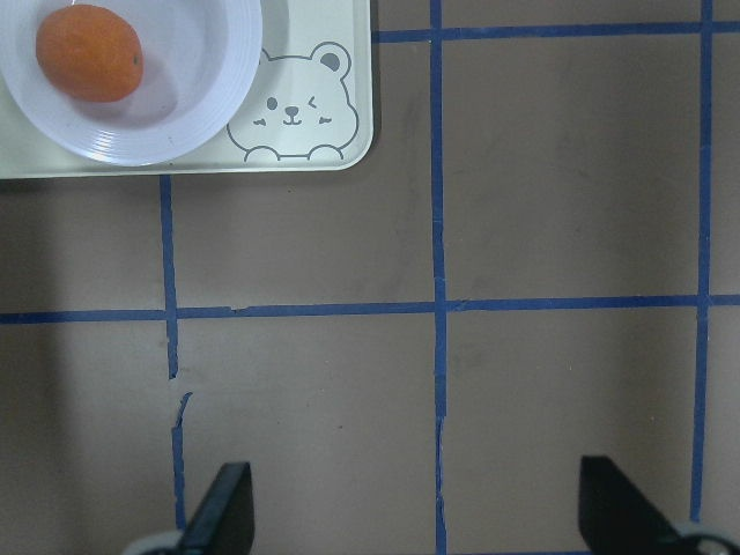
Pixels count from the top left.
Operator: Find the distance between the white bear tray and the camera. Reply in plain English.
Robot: In camera coordinates, the white bear tray has a depth of 467 millimeters.
